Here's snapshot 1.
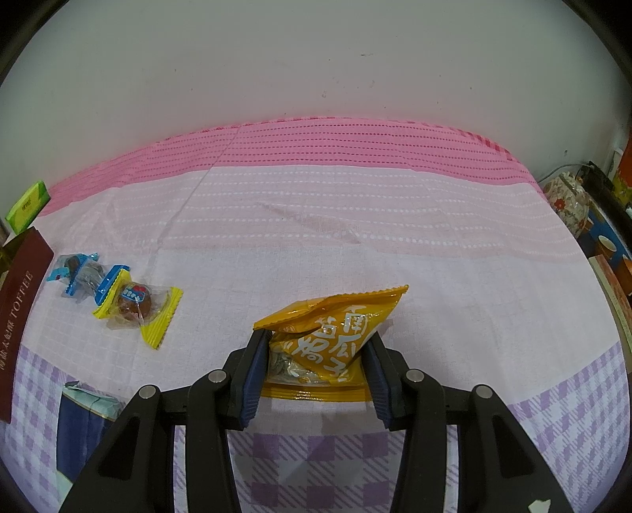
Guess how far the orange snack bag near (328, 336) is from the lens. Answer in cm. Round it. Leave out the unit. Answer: 10
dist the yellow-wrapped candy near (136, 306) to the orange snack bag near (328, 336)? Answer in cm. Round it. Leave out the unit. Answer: 12
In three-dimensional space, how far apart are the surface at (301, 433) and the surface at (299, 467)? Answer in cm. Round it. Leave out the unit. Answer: 2
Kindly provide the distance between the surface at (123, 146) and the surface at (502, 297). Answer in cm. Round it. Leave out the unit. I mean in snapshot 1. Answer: 61
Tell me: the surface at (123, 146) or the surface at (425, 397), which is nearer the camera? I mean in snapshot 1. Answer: surface at (425, 397)
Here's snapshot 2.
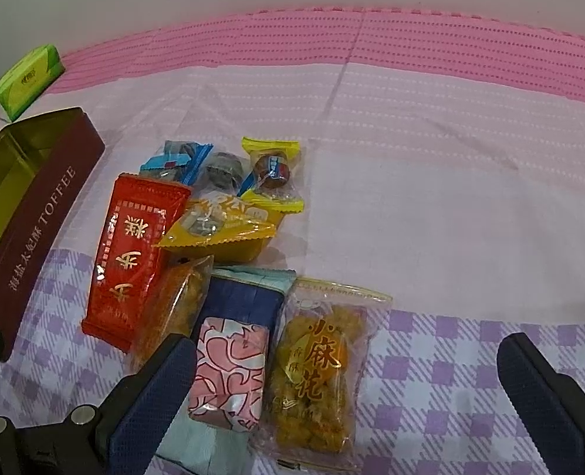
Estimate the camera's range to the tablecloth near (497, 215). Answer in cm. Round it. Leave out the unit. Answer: 21
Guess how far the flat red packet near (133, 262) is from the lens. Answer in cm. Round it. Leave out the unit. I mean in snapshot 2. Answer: 20
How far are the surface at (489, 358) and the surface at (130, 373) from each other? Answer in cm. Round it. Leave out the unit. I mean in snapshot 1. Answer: 22
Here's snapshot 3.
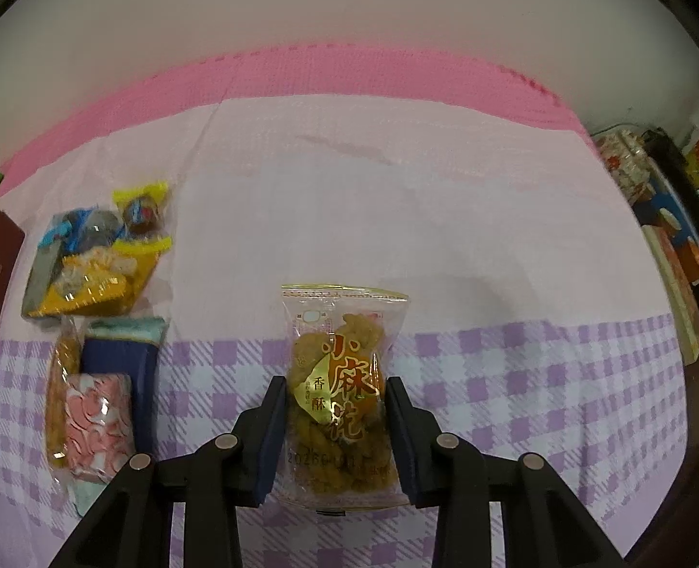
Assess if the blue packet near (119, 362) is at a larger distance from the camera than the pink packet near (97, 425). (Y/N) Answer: Y
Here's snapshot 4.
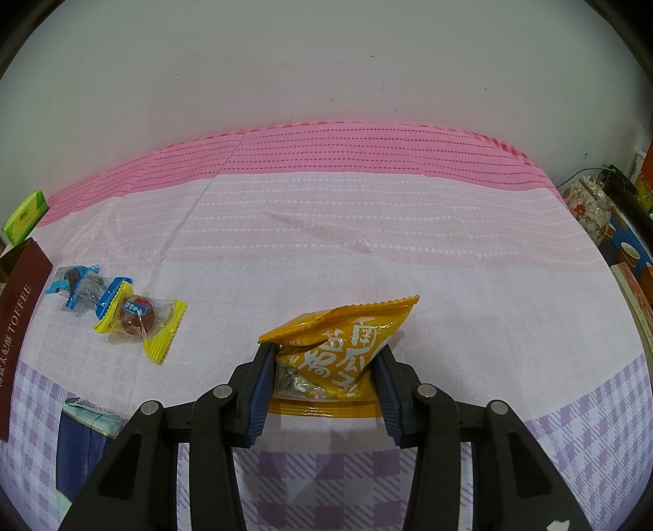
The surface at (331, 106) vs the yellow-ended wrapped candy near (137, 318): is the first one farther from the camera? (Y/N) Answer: Y
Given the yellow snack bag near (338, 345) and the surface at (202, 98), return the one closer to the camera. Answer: yellow snack bag near (338, 345)
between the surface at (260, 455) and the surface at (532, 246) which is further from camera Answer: surface at (532, 246)
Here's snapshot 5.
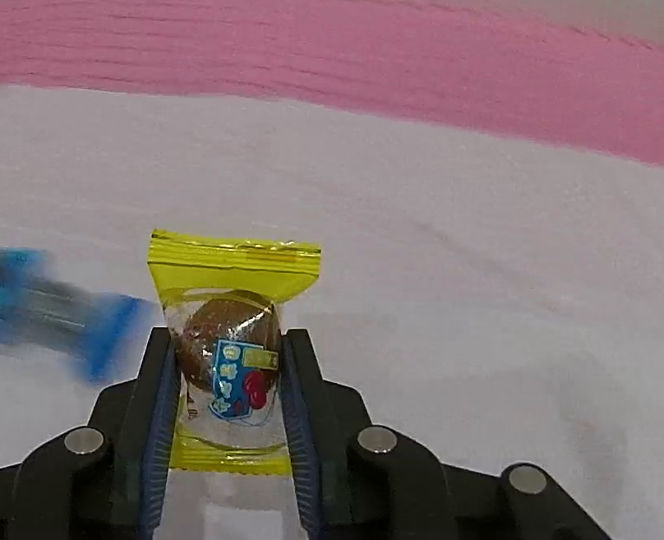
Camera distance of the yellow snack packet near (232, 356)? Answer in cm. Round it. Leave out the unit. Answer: 11
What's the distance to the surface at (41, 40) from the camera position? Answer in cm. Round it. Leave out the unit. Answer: 32
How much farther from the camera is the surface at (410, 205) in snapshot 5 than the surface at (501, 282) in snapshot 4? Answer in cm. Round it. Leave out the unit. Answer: 10
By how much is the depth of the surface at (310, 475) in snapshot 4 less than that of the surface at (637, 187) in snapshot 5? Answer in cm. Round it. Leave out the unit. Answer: 21
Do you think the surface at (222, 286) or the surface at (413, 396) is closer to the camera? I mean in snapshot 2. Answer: surface at (413, 396)
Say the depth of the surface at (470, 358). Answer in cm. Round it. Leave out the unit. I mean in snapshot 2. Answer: 16
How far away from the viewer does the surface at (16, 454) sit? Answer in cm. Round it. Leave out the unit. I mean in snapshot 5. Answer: 16
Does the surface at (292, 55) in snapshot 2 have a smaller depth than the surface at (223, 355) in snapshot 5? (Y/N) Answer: N
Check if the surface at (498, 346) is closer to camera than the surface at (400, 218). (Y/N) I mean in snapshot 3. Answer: Y
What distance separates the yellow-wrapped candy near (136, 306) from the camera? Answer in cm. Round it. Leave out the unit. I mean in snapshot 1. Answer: 12
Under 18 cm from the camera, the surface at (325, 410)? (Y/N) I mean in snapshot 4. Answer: Y
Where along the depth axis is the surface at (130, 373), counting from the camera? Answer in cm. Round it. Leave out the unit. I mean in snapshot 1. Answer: 10
